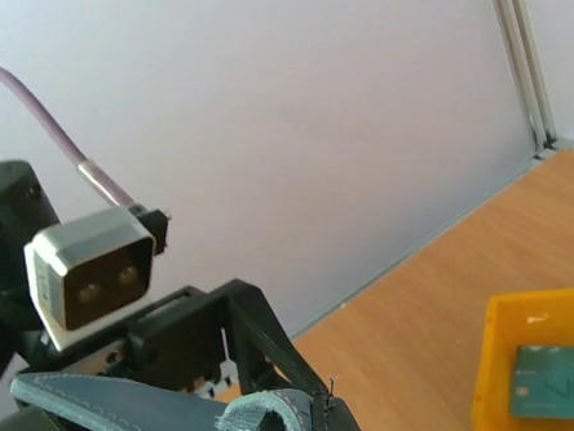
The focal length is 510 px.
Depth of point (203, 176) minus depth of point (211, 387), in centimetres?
40.1 cm.

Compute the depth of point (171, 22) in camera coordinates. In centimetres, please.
About 60.7 cm.

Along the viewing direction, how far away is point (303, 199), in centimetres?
Its depth is about 74.2 cm.

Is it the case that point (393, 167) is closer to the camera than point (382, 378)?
no

